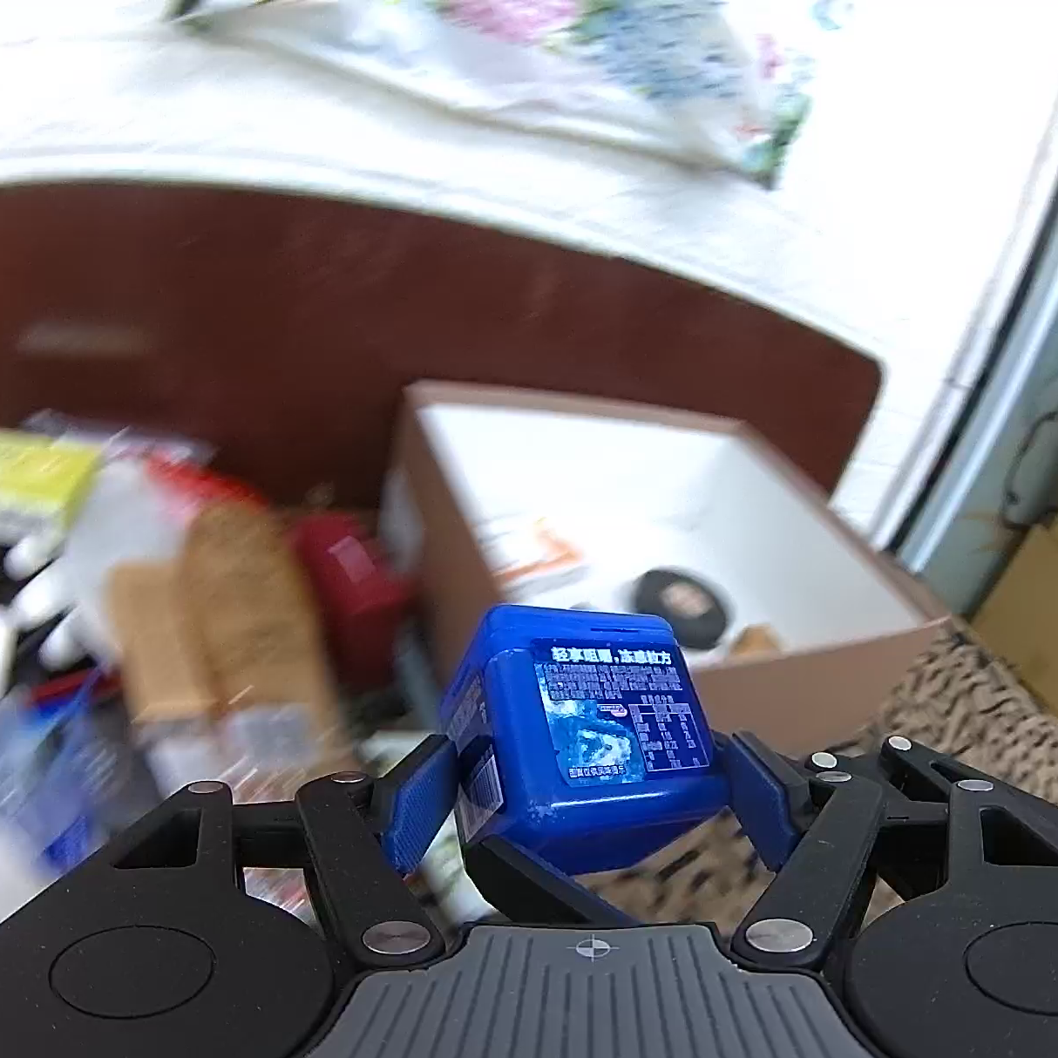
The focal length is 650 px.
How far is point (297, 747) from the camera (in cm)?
24.9
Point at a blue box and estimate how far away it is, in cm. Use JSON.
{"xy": [573, 717], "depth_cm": 12.9}
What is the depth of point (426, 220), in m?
0.350
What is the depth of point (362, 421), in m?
0.415
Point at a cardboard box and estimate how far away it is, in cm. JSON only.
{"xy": [640, 489], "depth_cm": 55.5}
